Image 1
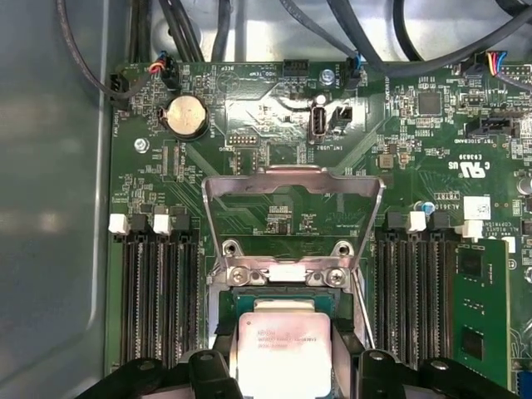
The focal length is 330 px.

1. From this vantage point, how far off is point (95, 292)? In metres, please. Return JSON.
{"answer_m": 0.158}
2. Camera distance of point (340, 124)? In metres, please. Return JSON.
{"answer_m": 0.163}
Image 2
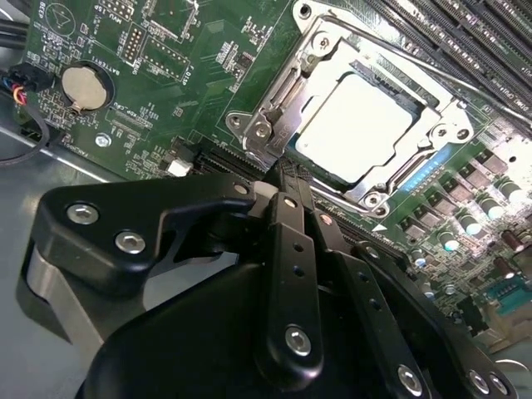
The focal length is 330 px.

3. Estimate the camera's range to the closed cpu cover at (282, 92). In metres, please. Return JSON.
{"answer_m": 0.144}
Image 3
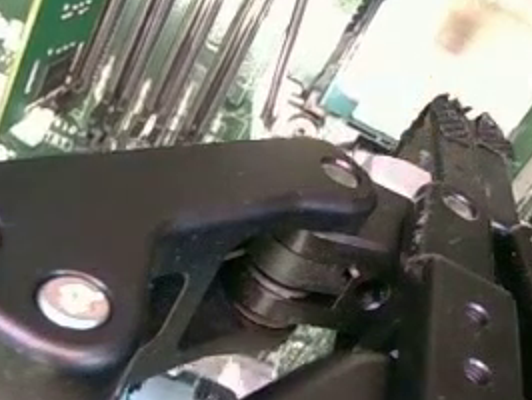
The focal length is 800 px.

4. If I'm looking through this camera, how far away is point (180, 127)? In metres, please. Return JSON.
{"answer_m": 0.209}
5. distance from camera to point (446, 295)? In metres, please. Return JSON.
{"answer_m": 0.091}
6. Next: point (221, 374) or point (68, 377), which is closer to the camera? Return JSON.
{"answer": "point (68, 377)"}
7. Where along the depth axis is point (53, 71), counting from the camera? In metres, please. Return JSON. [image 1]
{"answer_m": 0.127}
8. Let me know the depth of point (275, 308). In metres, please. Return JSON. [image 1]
{"answer_m": 0.156}
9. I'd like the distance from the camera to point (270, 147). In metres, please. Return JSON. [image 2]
{"answer_m": 0.159}
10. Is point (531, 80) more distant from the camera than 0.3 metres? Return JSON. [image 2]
{"answer": false}
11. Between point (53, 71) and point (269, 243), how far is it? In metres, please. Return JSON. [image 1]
{"answer_m": 0.116}
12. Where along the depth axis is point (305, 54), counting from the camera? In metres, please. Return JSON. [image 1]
{"answer_m": 0.183}
